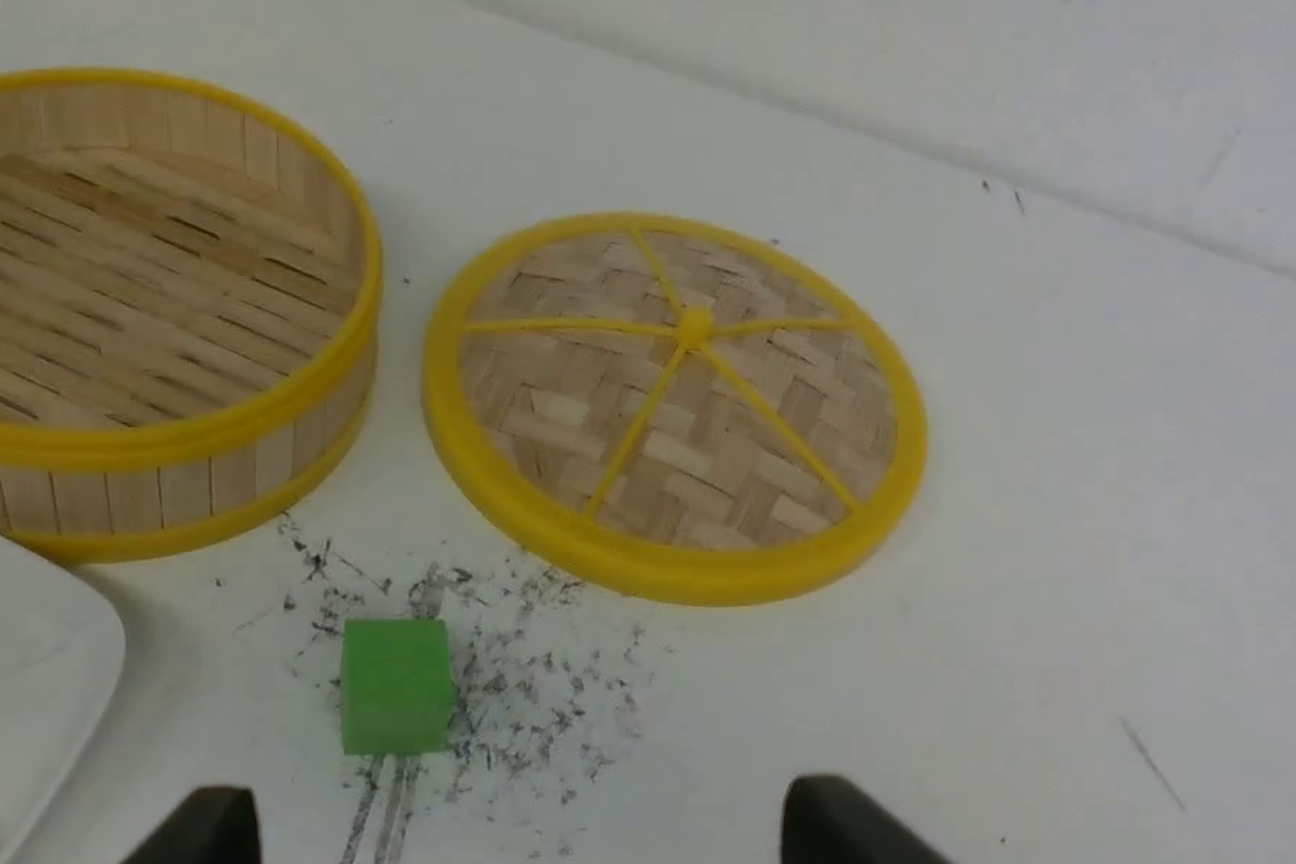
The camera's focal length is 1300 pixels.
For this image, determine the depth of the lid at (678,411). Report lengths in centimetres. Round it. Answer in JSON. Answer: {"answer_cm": 53}
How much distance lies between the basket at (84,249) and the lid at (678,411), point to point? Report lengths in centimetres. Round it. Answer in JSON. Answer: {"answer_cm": 26}
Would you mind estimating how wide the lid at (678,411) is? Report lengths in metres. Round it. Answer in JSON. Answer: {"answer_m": 0.21}
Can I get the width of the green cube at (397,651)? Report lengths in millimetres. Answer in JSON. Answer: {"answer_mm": 37}
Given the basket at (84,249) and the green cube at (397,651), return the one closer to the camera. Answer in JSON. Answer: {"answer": "green cube"}
